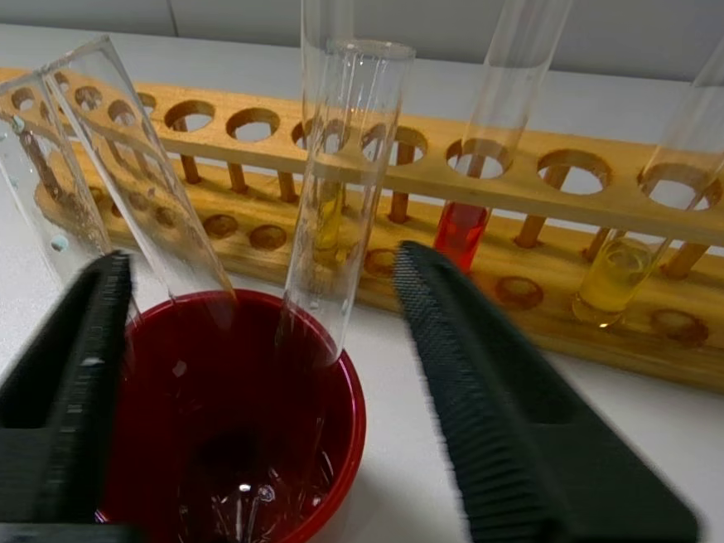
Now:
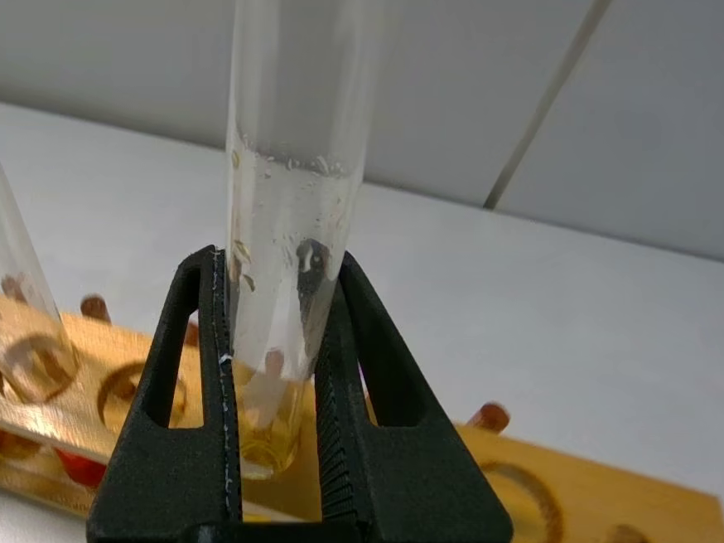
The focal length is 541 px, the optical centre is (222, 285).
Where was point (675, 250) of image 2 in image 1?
out of view
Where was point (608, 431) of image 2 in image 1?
out of view
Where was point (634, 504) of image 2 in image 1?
out of view
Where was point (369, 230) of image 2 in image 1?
[655, 112]
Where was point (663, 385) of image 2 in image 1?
out of view
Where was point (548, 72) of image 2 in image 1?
out of view
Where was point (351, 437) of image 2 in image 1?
on the gripper
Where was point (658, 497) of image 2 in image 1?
out of view
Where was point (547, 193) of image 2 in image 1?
out of view
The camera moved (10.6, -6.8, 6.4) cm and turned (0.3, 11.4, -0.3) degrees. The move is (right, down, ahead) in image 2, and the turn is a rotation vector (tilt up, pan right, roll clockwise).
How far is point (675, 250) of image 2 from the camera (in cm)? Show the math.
Same point in image 1: out of view, so can't triangulate
Depth by eye ≈ 28.3 cm
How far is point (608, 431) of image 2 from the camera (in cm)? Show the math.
Same point in image 1: out of view, so can't triangulate
Depth by eye ≈ 22.4 cm
